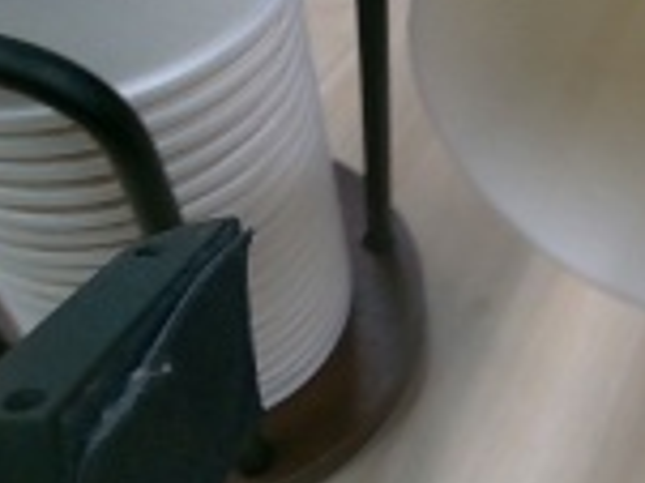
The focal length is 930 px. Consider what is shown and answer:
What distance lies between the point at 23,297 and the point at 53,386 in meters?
0.118

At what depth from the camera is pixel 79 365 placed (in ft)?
0.243

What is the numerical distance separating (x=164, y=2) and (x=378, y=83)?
0.071 metres

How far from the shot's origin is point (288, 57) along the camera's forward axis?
16.0 centimetres

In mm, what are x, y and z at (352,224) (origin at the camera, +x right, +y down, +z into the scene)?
(9, -5, 248)

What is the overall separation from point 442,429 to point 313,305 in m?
0.046

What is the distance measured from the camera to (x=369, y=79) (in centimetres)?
19.5

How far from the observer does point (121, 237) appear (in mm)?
161

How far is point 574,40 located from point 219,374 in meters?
0.066

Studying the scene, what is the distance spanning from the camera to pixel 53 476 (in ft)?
0.224

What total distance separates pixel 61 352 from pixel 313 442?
14.2cm

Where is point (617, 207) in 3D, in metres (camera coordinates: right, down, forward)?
(0.046, -0.005, 0.140)

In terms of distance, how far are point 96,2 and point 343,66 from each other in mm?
182

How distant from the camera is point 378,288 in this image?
0.235m

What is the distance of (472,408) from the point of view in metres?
0.226

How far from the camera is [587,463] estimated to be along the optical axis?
21.5 cm

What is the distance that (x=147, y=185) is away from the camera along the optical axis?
134 millimetres

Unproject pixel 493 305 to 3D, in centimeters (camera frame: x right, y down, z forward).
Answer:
(4.6, 1.7, 24.3)
